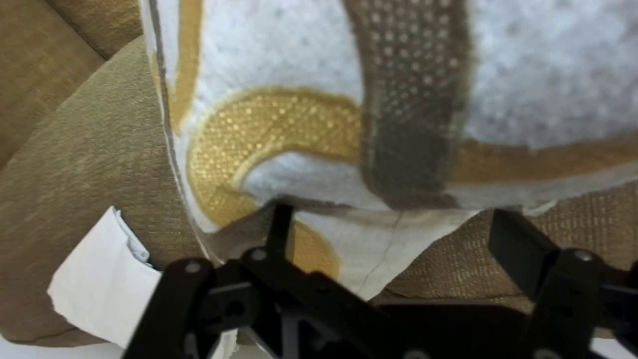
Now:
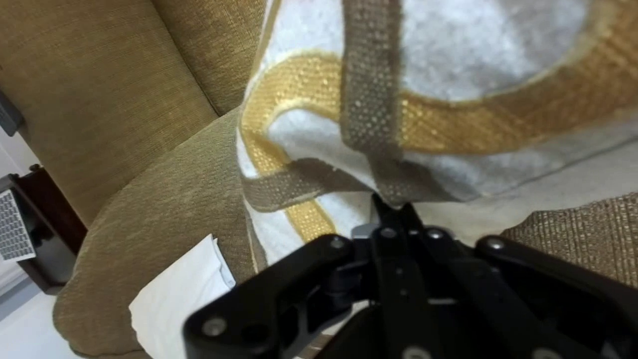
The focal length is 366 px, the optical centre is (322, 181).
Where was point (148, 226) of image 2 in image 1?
[45, 205]
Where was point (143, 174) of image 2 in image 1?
[27, 145]
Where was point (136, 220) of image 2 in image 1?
[30, 199]
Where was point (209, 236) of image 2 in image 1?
[111, 209]
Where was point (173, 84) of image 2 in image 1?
[34, 28]
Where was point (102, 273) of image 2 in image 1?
[9, 262]
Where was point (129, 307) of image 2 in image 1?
[48, 292]
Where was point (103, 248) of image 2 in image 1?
[2, 235]
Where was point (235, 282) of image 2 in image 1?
[149, 253]
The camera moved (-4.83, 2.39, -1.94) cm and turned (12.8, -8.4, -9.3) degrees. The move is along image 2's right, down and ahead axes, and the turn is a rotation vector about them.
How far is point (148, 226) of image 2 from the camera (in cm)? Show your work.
Match in image 1: (45, 205)
Lens distortion: small
With the camera's turn undone = (45, 205) rotated by (-12.8, 8.4, 9.3) degrees = (109, 244)
Shift in x = 109 − 148 = -39 px
Pixels from centre = 109 − 322 = -213 px
Depth = (focal length × move right − pixels from centre × move ahead) ÷ shift = (366 × (-4.83) − (-213) × (-1.94)) ÷ (-39) = (-1767.78 − 413.22) ÷ (-39) = -2181 ÷ (-39) = 55.9 cm
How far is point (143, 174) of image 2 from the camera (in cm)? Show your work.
Match in image 1: (27, 145)
Lens distortion: small
With the camera's turn undone = (27, 145) rotated by (-12.8, 8.4, 9.3) degrees = (111, 188)
Shift in x = 111 − 143 = -32 px
Pixels from centre = 111 − 322 = -211 px
Depth = (focal length × move right − pixels from centre × move ahead) ÷ shift = (366 × (-4.83) − (-211) × (-1.94)) ÷ (-32) = (-1767.78 − 409.34) ÷ (-32) = -2177.12 ÷ (-32) = 68.0 cm
